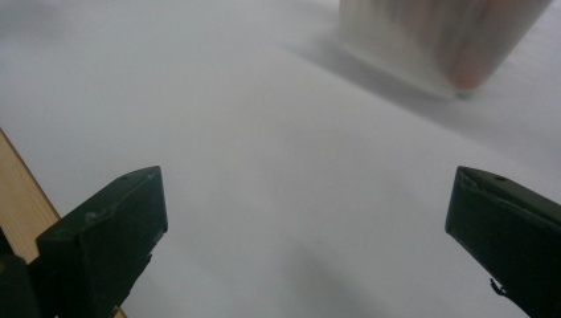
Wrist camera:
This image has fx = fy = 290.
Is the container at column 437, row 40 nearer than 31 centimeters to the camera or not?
yes
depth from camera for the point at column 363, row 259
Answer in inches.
It's roughly 6.2 inches from the lens.
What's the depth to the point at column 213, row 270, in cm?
It's about 15.6 centimeters away.
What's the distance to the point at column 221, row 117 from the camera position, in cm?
Its depth is about 22.0 centimeters.
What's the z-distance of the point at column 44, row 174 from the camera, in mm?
194 millimeters from the camera.
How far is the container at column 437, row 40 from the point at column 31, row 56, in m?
Estimated: 0.358 meters.
